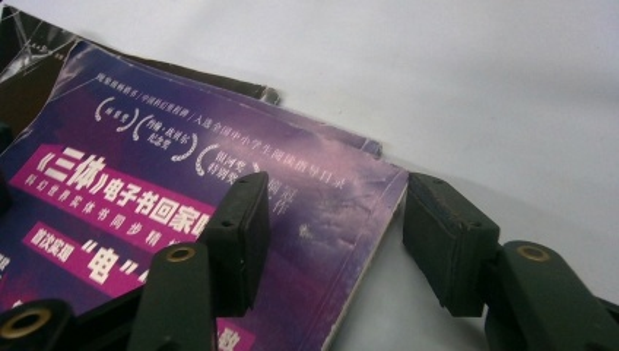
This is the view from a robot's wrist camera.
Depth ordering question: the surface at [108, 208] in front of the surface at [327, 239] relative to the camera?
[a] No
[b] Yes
a
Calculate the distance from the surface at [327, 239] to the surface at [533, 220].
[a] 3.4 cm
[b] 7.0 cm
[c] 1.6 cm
b
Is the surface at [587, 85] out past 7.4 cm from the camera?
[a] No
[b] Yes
b
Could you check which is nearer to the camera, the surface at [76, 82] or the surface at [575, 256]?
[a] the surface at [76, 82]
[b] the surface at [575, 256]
b
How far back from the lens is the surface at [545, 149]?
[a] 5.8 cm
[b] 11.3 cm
b
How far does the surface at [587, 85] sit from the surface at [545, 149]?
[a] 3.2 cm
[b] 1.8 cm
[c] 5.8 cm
a
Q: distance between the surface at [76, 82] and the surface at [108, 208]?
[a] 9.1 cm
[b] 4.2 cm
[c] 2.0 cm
a
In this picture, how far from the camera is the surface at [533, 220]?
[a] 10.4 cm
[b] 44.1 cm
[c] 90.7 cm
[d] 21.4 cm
a
